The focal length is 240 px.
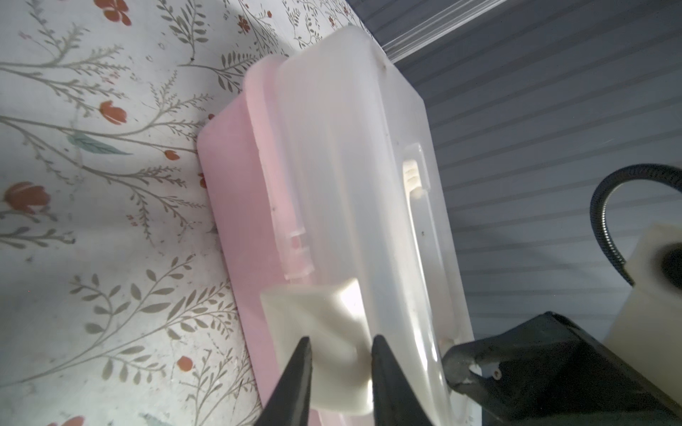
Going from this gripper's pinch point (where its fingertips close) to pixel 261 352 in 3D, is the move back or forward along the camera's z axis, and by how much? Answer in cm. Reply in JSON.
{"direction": "forward", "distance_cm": 6.4}

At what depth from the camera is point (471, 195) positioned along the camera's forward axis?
2.119ft

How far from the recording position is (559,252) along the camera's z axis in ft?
1.845

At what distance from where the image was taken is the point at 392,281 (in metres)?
0.109

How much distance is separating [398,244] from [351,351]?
45mm

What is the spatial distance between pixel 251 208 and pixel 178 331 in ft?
0.253

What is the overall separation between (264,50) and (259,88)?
16.0cm

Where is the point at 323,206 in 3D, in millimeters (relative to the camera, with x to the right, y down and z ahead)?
(-9, -3, 115)

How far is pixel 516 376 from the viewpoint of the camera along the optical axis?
5.49 inches

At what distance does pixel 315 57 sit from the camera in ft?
0.356

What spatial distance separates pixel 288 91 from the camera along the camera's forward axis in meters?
0.114

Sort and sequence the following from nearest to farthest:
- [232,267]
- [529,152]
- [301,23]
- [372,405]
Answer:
[372,405] < [232,267] < [301,23] < [529,152]

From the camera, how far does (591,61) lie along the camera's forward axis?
1.658 feet

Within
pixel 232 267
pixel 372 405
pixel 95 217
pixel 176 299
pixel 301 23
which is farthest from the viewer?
pixel 301 23

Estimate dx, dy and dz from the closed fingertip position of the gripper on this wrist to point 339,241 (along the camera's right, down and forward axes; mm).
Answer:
(0, -38, 21)

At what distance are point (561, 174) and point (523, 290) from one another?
0.276 meters

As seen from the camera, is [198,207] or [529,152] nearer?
[198,207]

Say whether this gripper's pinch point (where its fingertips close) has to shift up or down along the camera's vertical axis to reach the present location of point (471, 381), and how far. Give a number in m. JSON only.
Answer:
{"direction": "down", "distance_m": 0.035}

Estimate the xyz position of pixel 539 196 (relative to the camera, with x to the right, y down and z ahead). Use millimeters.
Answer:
(473, -38, 571)

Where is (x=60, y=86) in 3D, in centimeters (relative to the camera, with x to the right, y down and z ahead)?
(-13.3, -5.6, 11.3)

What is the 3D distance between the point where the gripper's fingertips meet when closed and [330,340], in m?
0.006

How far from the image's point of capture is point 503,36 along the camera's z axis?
577 mm

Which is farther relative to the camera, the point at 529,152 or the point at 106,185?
the point at 529,152

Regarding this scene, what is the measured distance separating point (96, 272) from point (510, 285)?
2.509 ft

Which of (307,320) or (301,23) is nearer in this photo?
(307,320)

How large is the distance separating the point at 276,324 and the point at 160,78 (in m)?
0.159

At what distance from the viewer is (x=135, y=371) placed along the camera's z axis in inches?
4.64
